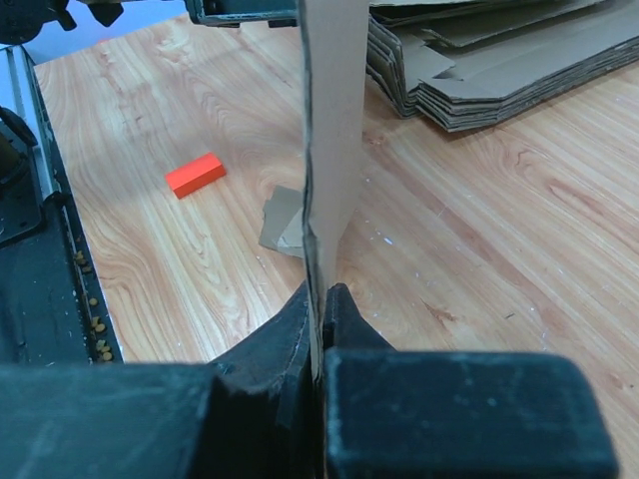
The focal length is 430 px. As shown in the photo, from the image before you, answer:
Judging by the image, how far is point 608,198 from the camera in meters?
0.336

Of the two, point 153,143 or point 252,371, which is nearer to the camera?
point 252,371

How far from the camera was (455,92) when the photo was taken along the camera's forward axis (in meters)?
0.378

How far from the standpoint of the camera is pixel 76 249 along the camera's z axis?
38.2cm

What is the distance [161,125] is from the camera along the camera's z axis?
476mm

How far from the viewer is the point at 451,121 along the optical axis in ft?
1.232

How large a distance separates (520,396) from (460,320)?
0.276 metres

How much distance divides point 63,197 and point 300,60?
303 millimetres

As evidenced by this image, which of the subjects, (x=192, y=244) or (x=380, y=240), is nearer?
(x=380, y=240)

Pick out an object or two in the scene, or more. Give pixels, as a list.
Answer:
- paper box [333, 120]

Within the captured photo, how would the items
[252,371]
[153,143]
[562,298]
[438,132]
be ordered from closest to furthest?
[252,371] < [562,298] < [438,132] < [153,143]

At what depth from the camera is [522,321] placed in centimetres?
28.3

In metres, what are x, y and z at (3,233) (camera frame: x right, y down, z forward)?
(-0.279, -0.006, 0.391)

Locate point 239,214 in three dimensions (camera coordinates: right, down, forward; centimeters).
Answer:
(-7.0, -2.2, 37.9)

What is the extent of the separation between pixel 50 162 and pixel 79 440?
511 mm

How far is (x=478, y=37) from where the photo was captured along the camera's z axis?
0.442m

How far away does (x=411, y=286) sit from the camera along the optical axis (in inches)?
12.27
